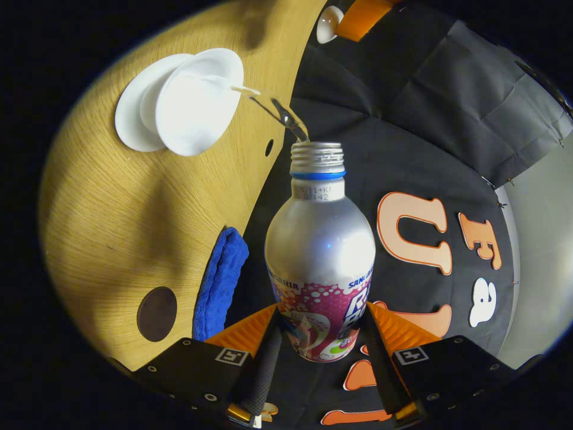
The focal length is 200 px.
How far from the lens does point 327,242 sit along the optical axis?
0.246 feet

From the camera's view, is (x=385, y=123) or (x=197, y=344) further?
(x=385, y=123)

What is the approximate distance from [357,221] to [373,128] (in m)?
0.672

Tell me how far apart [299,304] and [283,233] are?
40 mm

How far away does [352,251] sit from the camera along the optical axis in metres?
0.076

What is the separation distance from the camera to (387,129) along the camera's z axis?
56.8cm

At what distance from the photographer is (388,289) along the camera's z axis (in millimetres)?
416

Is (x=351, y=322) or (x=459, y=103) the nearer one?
(x=351, y=322)

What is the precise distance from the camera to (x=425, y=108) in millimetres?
517

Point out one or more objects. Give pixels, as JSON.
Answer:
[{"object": "tilted water bottle", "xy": [320, 251]}]

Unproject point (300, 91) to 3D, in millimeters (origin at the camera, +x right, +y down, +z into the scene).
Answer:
(28, -539, 604)

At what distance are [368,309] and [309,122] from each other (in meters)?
0.652

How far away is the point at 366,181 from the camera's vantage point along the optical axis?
521 mm

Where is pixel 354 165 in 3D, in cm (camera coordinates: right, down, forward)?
(20.1, -17.2, 54.3)

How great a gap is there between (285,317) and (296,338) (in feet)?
0.077

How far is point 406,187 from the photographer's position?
498 millimetres

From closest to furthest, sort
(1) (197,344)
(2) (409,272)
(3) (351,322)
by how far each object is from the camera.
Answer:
(1) (197,344) < (3) (351,322) < (2) (409,272)

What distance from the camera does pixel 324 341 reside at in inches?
3.66
